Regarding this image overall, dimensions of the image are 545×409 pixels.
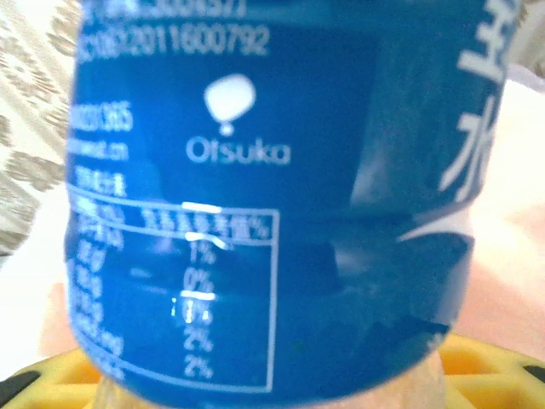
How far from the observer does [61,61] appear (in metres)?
0.25

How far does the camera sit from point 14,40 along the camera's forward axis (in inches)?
9.09

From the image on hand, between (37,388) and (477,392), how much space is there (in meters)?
0.08

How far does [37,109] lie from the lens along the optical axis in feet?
0.93

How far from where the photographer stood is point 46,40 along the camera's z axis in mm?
232

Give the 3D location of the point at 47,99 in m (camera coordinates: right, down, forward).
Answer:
(-0.190, -0.088, 0.275)

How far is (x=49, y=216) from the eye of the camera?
5.86 inches

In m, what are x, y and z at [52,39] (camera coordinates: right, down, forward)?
(-0.157, -0.116, 0.232)

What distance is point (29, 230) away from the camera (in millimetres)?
456

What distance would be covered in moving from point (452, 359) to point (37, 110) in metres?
0.34

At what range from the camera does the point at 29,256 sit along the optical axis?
0.14 m

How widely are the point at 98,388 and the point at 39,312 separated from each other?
95 mm

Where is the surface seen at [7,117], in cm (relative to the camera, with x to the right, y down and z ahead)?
(-23.5, -7.6, 28.8)

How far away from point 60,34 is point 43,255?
173mm

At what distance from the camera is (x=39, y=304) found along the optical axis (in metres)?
0.13

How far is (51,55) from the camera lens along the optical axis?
0.24 meters

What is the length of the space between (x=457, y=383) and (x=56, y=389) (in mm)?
70
